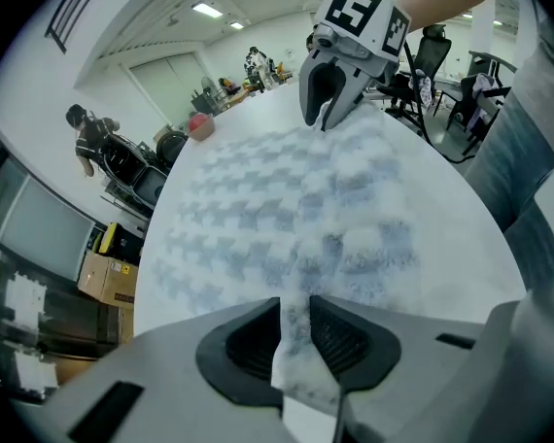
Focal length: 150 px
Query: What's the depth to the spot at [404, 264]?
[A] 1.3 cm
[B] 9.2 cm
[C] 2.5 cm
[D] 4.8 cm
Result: [B]
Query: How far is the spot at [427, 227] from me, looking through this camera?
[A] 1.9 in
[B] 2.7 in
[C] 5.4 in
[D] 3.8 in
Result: [D]
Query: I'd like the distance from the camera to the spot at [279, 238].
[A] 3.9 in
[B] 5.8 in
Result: [B]
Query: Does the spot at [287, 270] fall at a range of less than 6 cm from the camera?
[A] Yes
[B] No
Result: [B]
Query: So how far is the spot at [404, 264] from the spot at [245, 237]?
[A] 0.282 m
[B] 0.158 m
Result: [B]
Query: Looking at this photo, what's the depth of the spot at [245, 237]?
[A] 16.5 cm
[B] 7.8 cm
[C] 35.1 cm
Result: [A]
